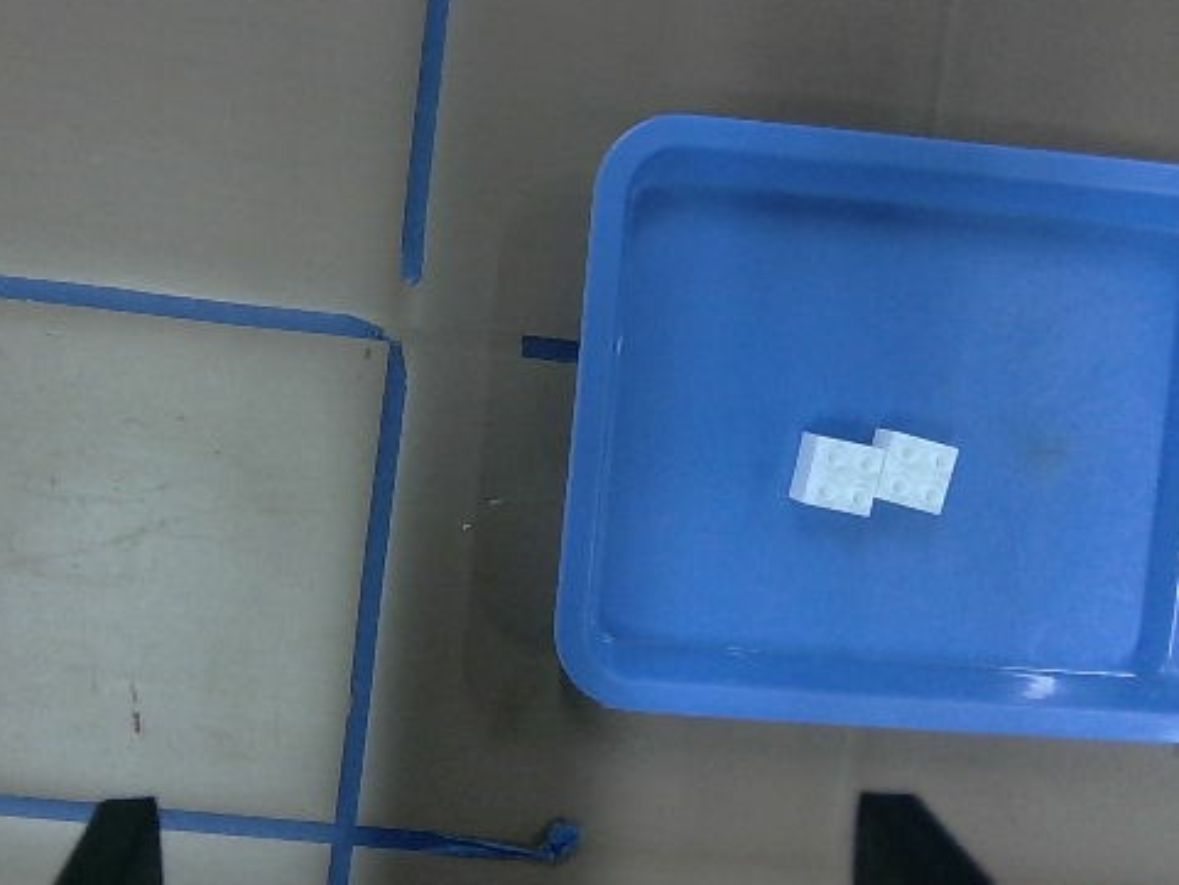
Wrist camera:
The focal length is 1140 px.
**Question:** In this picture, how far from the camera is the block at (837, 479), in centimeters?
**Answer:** 52.2 centimeters

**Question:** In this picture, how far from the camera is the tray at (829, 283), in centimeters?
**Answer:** 53.6 centimeters

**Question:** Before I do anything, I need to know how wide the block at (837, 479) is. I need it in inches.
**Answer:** 1.4 inches

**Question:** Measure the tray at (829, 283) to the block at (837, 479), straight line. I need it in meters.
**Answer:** 0.093 meters

